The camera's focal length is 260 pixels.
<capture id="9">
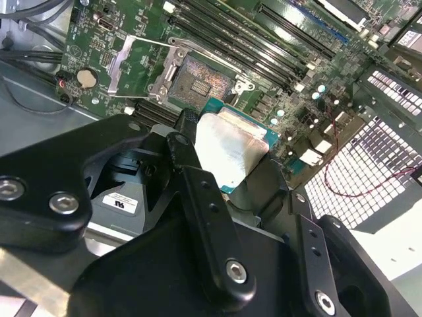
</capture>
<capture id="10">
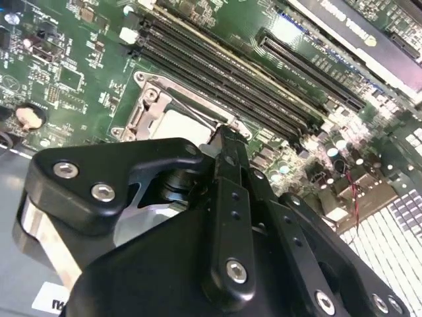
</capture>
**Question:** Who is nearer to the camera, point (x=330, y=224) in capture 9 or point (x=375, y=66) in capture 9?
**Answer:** point (x=330, y=224) in capture 9

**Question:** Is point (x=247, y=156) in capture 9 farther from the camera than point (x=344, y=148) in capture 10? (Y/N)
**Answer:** N

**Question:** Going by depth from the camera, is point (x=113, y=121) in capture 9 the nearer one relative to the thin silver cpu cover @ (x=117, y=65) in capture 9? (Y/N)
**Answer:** Y

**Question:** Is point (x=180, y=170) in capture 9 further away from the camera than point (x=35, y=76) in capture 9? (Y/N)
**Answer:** N

